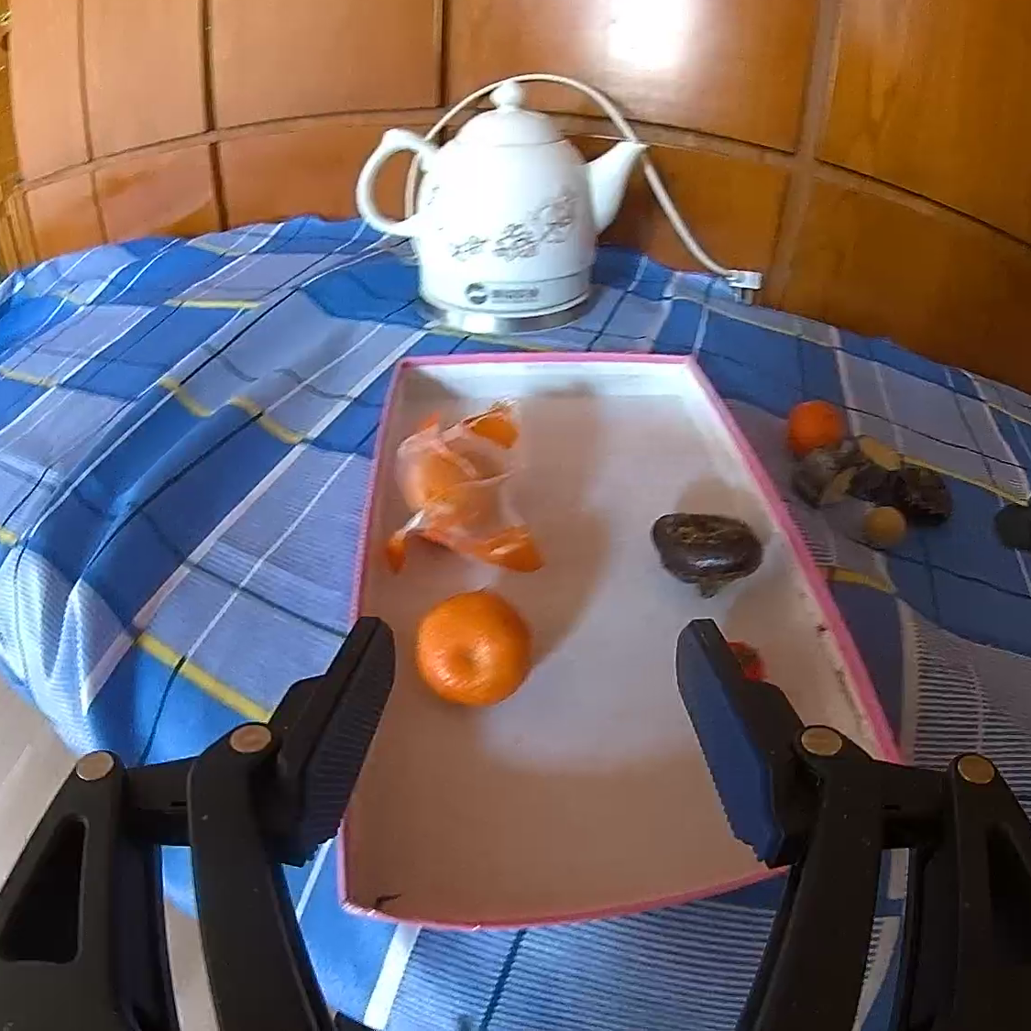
**Question:** the orange at (x=474, y=643) how wide
[cm] Number only.
**Answer:** 3.9

**Question:** For the log: distance between the pink-edged white tray at (x=565, y=801) and the orange at (x=474, y=643), in cm? Number only.
**Answer:** 6.5

**Question:** Depth of the orange at (x=474, y=643) from the viewer, in cm? Number only.
**Answer:** 18.4

